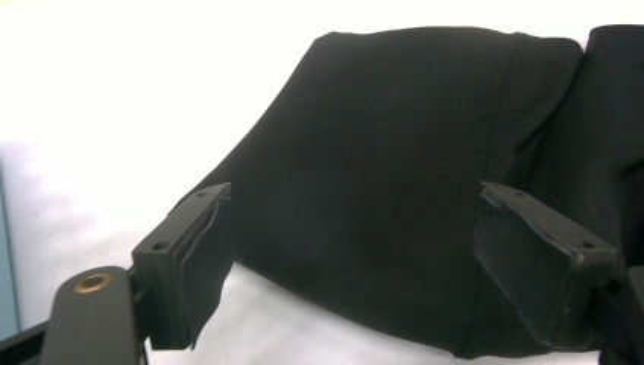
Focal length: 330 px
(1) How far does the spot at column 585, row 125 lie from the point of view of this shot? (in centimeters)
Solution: Depth: 17.8 cm.
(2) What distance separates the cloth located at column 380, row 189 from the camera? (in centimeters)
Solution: 15.4 cm from the camera.
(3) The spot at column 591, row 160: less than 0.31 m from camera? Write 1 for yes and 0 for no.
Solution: 1
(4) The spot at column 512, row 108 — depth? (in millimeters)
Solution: 187 mm from the camera.
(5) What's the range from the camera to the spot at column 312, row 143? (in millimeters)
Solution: Roughly 167 mm.
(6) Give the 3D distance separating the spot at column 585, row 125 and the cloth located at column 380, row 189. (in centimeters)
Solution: Best guess: 12.4 cm.
